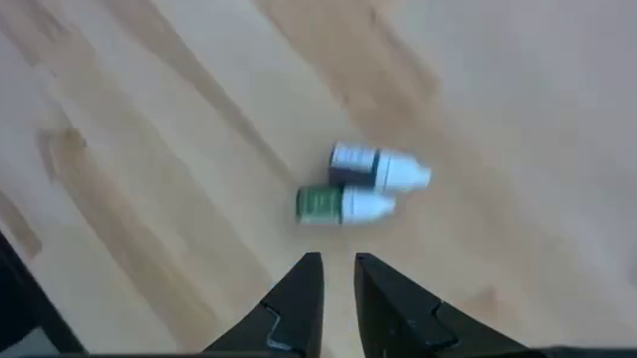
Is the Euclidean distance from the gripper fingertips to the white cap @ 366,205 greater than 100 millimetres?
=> No
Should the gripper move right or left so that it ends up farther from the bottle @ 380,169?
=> Left
